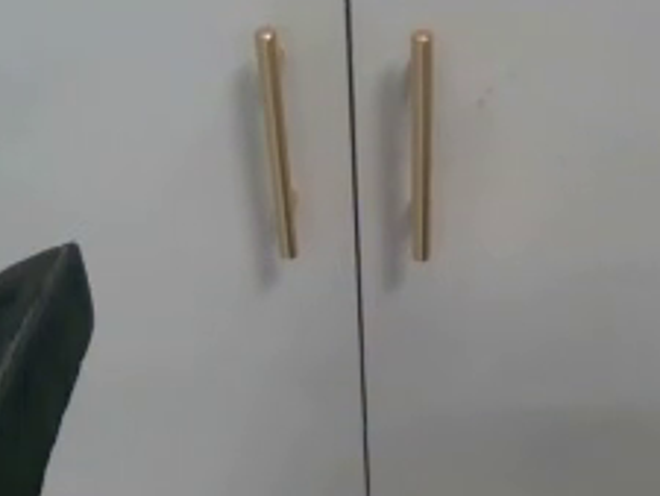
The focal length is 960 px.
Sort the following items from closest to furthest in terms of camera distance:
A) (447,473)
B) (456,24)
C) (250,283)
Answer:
(456,24), (250,283), (447,473)

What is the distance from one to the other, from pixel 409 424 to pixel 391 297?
0.124 meters

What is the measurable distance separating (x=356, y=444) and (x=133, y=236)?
0.783ft

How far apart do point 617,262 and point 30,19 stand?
373 mm

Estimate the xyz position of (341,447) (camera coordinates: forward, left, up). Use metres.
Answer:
(0.728, -0.010, -0.153)

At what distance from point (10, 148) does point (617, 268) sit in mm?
380

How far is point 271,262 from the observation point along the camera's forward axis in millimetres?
621

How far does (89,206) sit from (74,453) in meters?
0.241

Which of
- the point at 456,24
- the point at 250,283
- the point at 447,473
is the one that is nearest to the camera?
the point at 456,24

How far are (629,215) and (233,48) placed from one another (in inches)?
10.03

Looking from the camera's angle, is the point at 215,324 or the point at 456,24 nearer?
the point at 456,24

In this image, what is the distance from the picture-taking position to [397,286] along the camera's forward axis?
2.051ft

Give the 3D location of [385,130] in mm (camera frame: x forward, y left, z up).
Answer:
(556, -33, 67)

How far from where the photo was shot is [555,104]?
0.536m

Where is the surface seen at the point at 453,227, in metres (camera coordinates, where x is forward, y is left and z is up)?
(0.594, -0.077, 0.013)

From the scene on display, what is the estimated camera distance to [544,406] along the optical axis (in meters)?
0.688

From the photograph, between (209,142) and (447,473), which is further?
(447,473)

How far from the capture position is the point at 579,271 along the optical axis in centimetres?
60.8

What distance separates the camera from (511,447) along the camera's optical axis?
71.8cm

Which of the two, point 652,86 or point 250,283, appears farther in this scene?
point 250,283

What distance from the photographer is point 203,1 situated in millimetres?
516

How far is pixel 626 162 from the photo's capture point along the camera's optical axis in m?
0.556

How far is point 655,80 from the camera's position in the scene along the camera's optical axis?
52.3cm
